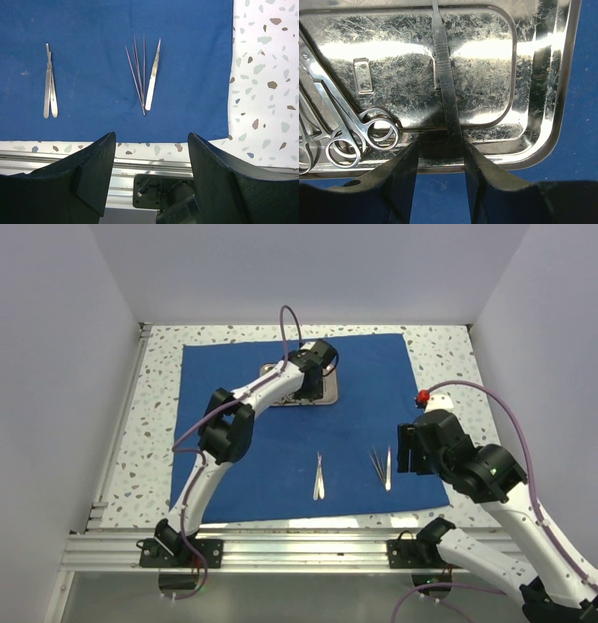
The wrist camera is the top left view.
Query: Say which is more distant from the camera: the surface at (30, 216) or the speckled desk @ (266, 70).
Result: The speckled desk @ (266, 70).
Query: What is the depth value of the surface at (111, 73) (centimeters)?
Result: 34.0 cm.
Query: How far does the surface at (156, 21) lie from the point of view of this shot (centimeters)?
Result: 32.7 cm.
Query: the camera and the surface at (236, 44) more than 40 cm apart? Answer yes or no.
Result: No.
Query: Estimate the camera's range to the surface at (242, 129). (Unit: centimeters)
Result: 36.0 cm.
